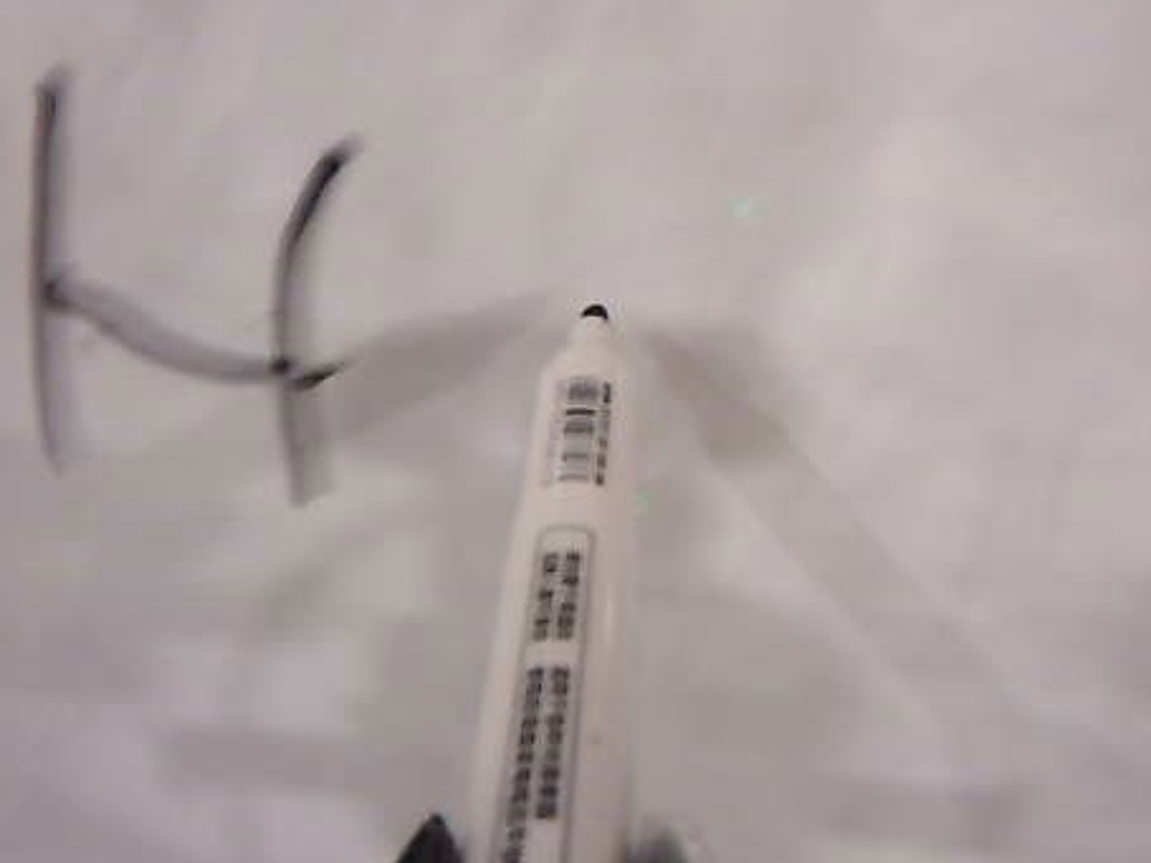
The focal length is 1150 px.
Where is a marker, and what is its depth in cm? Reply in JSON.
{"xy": [545, 823], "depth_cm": 9.7}
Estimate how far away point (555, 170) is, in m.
0.193
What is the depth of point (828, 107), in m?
0.183
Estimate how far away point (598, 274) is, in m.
0.200
